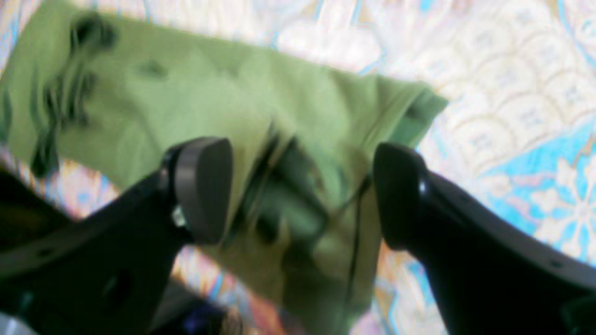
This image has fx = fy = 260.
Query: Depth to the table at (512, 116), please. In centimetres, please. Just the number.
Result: 15.5
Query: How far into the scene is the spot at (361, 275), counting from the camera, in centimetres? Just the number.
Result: 17.2
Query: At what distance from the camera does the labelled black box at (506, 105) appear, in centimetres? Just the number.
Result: labelled black box not found
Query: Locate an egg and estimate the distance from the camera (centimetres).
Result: not in the image
